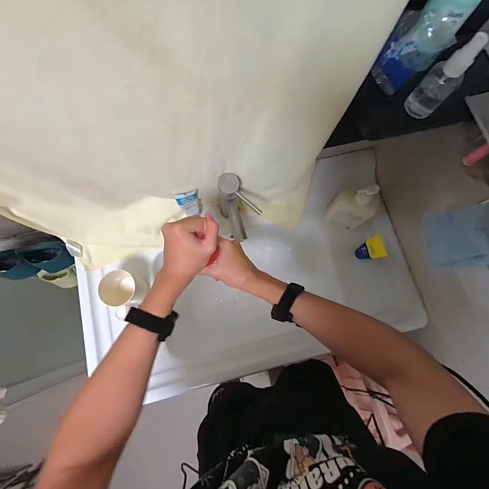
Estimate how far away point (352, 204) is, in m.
0.598
